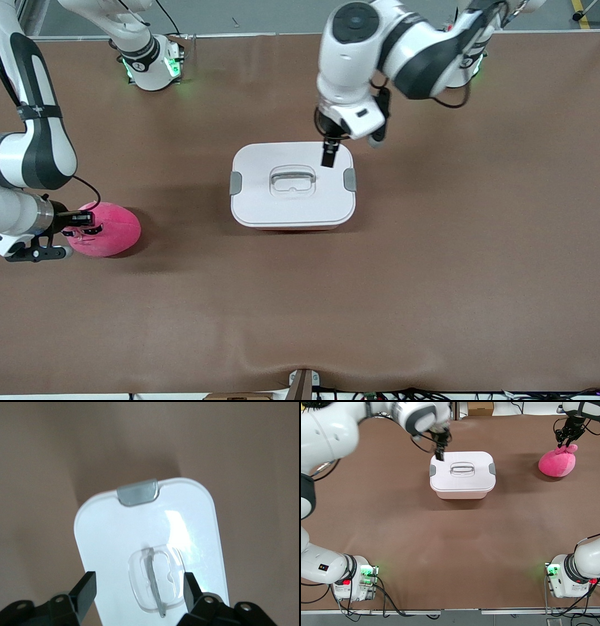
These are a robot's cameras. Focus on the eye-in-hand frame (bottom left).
vertical fingertip jog to the lid at [112, 532] in wrist frame (inches; count up as positive):
0.9
the lid at [112, 532] distance along gripper axis (inches):
5.3
forward reach from the fingertips to the handle at [154, 584] (inches):
5.8
TCP lateral offset to the lid at [112, 532] (inches; count right as positive):
-2.1
the handle at [154, 584] L-R distance from jaws (inches; count right as positive):
0.6
